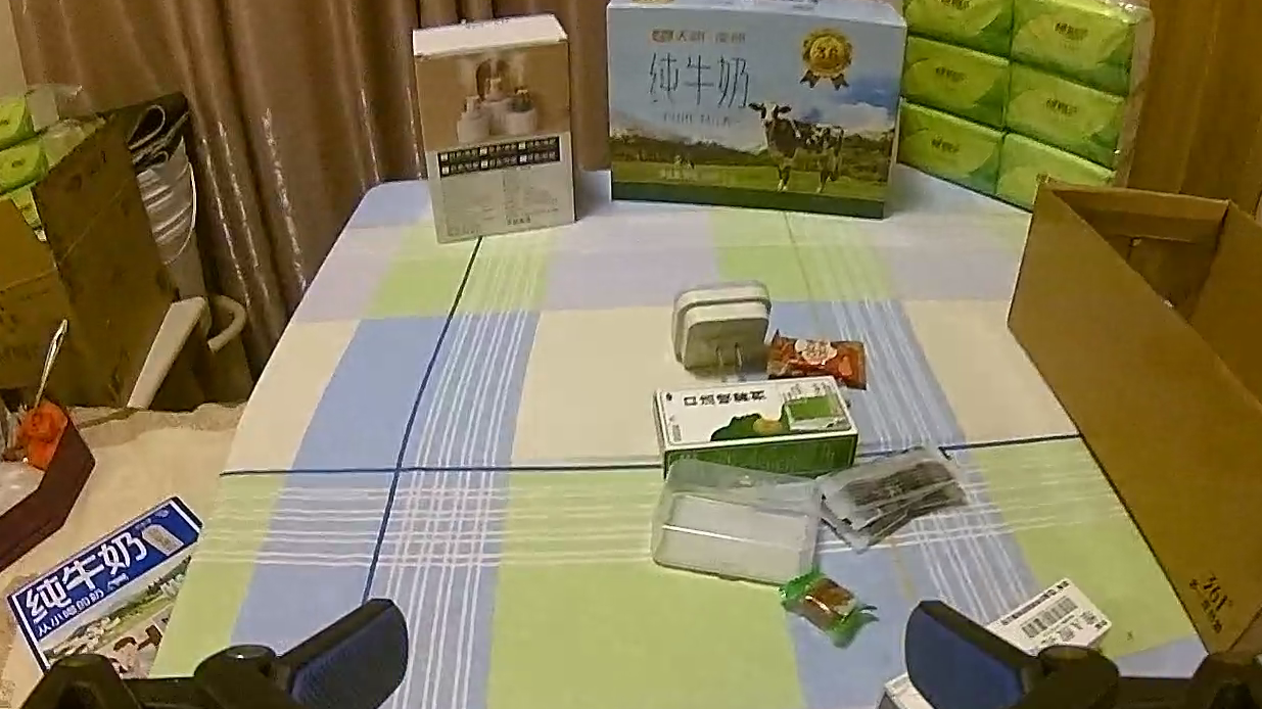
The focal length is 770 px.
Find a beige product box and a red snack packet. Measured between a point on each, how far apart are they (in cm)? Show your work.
Beige product box: pixel (494, 83), depth ≈ 58.7 cm
Red snack packet: pixel (840, 360), depth ≈ 51.5 cm
Difference in the image plane ≈ 35.7 cm
Depth difference = 58.7 - 51.5 = 7.2 cm
Straight-line distance = √(difference in the image plane² + depth difference²) = √(35.7² + 7.2²) = 36.4 cm
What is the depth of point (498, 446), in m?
0.468
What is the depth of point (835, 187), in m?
0.694
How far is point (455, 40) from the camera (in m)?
0.576
